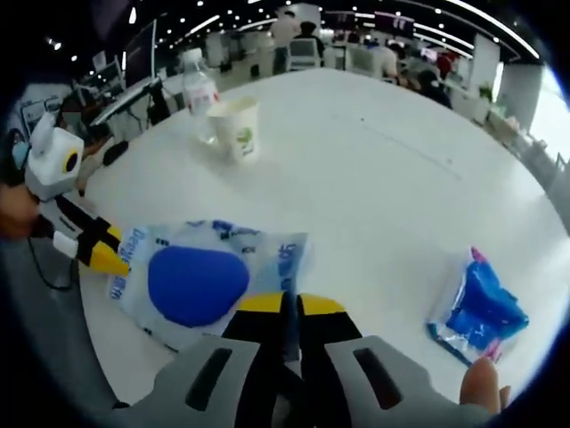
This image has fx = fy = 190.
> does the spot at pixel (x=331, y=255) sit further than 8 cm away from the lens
yes
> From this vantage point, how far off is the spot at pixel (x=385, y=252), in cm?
16.1
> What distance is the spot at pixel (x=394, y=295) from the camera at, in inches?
5.3
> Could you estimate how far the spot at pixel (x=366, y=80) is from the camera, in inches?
25.0
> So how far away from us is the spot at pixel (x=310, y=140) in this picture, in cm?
29.0
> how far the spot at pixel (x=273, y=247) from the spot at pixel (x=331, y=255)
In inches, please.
2.1
